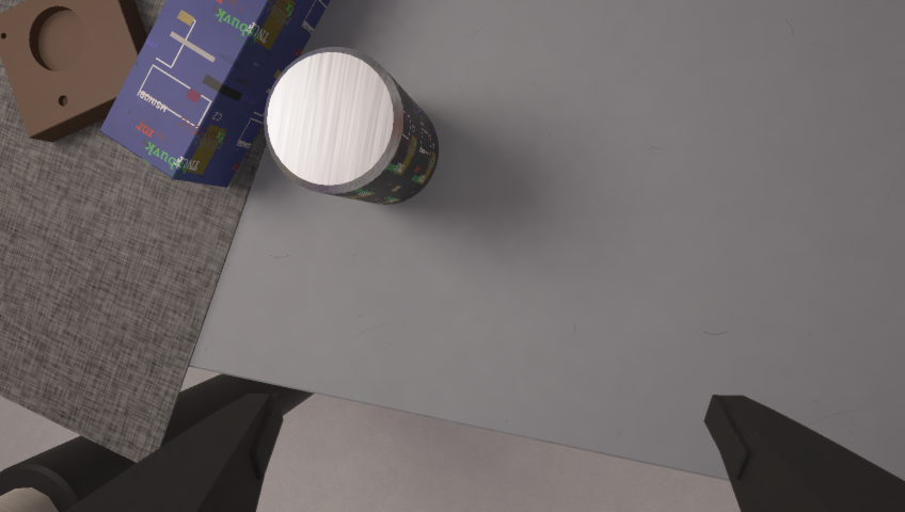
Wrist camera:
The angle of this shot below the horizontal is 81°.
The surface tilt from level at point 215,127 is 90°.
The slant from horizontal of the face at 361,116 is 0°.
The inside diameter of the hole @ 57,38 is 5cm.
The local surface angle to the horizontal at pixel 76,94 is 0°.
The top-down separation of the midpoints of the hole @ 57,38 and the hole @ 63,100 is 4cm.
